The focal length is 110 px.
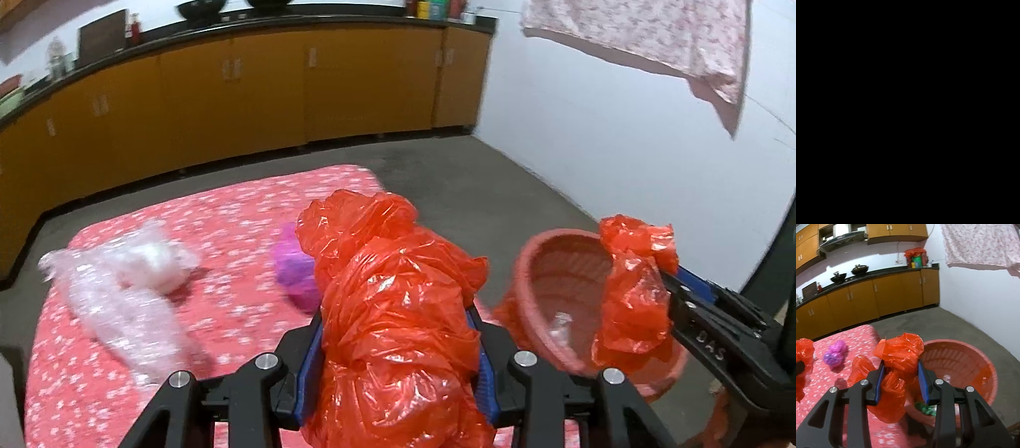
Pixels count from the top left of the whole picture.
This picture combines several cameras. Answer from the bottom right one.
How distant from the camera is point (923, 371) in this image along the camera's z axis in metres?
0.094

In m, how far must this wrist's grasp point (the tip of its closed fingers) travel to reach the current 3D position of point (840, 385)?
0.219

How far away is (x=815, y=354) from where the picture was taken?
1.095ft

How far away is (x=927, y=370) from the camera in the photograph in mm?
94

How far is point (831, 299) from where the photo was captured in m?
1.213

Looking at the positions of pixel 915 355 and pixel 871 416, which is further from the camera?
pixel 871 416

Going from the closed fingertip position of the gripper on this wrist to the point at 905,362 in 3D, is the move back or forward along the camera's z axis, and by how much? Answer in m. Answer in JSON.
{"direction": "back", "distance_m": 0.029}

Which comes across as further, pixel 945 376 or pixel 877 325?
pixel 877 325

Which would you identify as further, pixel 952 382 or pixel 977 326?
pixel 977 326

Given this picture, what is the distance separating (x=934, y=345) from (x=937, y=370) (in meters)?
0.116

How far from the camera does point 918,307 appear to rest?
1825 mm

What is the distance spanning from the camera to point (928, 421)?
0.469 ft

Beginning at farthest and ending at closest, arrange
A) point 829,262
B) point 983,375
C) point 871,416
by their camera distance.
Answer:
point 829,262 > point 983,375 > point 871,416

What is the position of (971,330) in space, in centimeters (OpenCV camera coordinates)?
(83.1, -6.5, 120.4)

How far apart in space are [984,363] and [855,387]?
1.071 feet

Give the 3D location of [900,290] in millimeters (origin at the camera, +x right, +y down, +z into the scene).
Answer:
(-117, -717, 1563)

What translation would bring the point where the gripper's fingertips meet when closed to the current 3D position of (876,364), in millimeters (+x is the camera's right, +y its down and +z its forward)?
(-82, 45, 153)

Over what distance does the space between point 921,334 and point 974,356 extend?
0.990 m

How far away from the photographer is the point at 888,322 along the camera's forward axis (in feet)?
5.260

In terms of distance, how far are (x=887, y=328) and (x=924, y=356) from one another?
46.36 inches

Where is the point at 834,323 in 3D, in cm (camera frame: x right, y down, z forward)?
(-119.7, -21.0, 141.3)

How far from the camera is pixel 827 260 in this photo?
3.845 feet

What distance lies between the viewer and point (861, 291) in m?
1.354

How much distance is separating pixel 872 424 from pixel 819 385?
20.8 centimetres

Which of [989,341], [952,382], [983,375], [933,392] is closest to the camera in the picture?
[933,392]

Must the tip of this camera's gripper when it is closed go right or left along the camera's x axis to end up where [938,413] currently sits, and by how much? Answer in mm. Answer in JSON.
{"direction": "right", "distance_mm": 26}

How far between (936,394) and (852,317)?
5.665 ft
